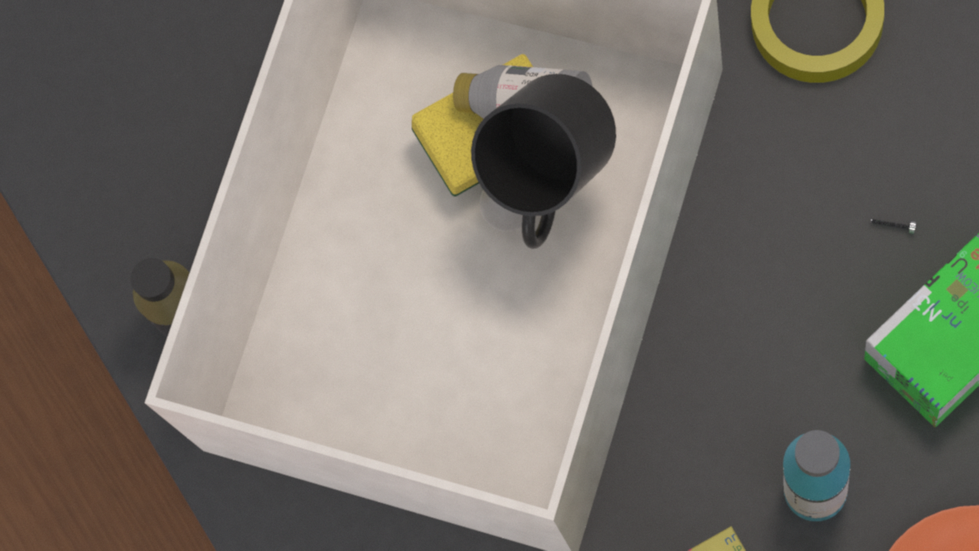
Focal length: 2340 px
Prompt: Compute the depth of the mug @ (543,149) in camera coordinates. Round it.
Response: Seen from the camera, the mug @ (543,149) lies at a depth of 1.7 metres.

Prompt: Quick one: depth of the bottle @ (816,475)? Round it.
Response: Relative to the camera, the bottle @ (816,475) sits at a depth of 1.6 metres.

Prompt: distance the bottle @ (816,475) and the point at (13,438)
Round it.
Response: Going straight from the bottle @ (816,475) to the point at (13,438) covers 1.2 metres.

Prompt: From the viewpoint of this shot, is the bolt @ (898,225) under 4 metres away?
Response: Yes.

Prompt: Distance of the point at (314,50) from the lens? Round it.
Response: From the lens, the point at (314,50) is about 1.8 metres away.

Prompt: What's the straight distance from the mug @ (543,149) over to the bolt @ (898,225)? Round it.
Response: The bolt @ (898,225) lies at a distance from the mug @ (543,149) of about 0.3 metres.

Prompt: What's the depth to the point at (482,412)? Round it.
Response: Along the camera's viewing axis, the point at (482,412) is 1.8 metres out.

